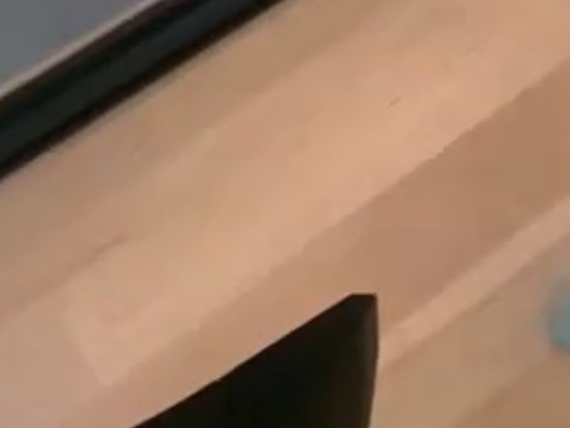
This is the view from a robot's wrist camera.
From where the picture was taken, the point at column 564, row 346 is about 266 millimetres away.
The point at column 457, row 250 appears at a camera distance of 284 millimetres.
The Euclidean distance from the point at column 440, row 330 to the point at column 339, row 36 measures 137 millimetres.
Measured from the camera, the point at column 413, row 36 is 311 millimetres away.
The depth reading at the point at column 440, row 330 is 277 millimetres.
